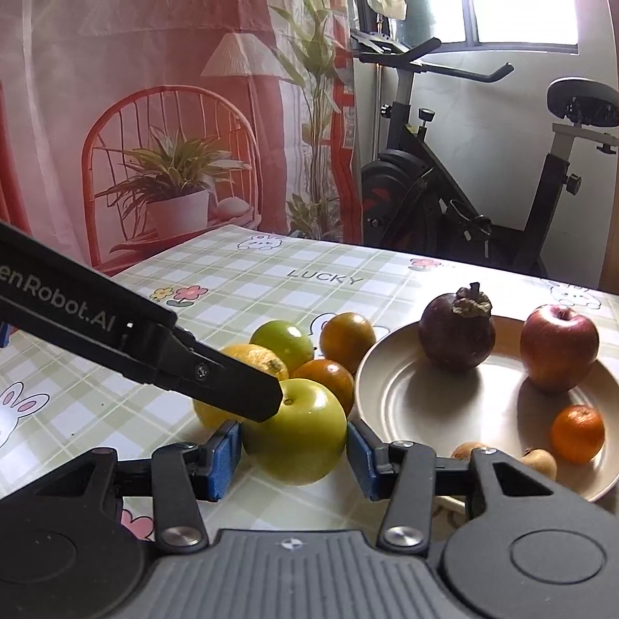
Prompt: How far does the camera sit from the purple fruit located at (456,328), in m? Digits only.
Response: 0.240

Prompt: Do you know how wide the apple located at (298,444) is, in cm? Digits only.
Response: 3.6

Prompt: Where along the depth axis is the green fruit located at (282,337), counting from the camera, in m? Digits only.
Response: 0.264

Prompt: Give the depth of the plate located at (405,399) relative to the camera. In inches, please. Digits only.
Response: 9.7

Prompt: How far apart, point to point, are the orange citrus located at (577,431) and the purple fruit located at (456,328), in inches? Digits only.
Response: 4.3

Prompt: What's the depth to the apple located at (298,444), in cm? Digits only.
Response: 12.1

